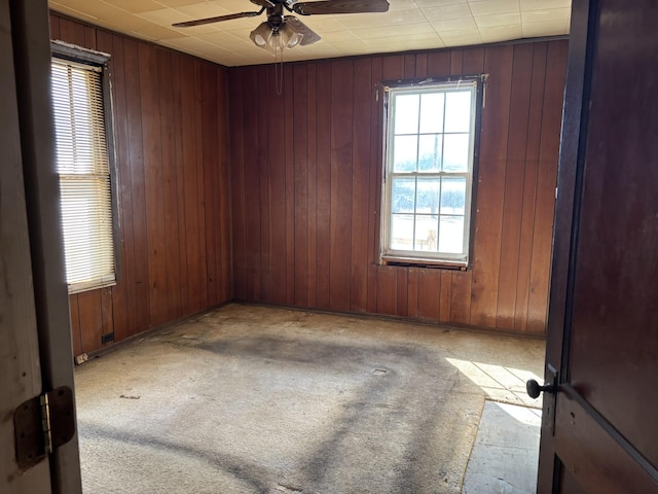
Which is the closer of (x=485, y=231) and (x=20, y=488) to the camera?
(x=20, y=488)

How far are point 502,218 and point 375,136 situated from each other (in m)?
1.42

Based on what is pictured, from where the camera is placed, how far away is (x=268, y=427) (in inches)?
102

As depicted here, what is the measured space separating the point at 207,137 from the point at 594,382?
4.39m

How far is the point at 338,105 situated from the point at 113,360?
10.1 feet

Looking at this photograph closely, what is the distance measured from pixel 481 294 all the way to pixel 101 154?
3.53 m

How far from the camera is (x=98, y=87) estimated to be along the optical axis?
3.52 meters

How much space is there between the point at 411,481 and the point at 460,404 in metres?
0.88

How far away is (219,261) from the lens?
5.04 metres

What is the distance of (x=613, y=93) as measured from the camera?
915 millimetres

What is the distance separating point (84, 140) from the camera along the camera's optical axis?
3.43 meters

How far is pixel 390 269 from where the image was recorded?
4.58m

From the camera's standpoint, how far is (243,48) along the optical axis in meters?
4.20

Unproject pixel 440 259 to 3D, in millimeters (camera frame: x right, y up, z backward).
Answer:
(1085, -125, -4391)

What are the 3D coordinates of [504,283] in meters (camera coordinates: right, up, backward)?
(1.63, -0.34, -4.20)

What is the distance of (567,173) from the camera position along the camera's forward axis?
44.3 inches

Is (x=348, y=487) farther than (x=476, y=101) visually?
No

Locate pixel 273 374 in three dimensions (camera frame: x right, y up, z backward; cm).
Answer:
(-41, -94, -335)

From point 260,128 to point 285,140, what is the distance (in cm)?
33

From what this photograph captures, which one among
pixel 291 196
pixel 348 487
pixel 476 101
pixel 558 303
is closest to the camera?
pixel 558 303

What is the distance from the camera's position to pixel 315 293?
4.93m

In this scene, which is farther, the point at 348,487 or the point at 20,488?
the point at 348,487

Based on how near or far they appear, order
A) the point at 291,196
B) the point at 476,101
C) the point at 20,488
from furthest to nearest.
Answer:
the point at 291,196 > the point at 476,101 > the point at 20,488
